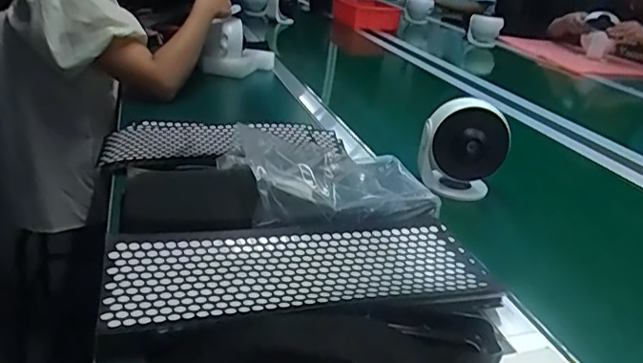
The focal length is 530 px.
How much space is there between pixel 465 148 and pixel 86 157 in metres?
0.849

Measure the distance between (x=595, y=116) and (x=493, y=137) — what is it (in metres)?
1.279

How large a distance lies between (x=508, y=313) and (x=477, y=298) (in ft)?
0.115

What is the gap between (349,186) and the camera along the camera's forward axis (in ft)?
2.089

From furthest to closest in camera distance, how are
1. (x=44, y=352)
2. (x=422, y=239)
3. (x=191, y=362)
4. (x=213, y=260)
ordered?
(x=44, y=352) > (x=422, y=239) > (x=213, y=260) > (x=191, y=362)

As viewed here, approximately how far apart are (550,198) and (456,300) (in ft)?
1.357

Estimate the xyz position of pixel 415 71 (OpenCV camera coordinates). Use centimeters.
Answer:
(48.8, -57.2, 276.9)

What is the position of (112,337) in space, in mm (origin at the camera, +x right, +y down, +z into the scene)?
(-165, 123, 421)

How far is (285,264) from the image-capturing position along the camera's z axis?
1.720ft

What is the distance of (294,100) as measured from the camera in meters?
1.364

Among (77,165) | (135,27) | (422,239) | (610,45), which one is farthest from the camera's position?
(610,45)

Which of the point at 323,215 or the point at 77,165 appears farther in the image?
the point at 77,165

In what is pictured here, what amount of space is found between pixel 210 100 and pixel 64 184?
405 millimetres

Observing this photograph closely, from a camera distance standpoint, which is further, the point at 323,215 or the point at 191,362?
the point at 323,215

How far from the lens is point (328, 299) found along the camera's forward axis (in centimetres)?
47.6

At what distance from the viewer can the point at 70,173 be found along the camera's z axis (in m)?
1.220

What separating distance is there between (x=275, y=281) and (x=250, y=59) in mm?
800

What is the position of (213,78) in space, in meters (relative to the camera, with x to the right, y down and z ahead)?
(-0.235, -0.222, 1.156)

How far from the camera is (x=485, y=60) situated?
1.901 meters

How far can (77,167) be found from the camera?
3.939 ft

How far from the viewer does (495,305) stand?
513 millimetres

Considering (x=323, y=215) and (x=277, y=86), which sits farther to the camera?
(x=277, y=86)

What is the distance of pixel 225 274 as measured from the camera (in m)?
0.500
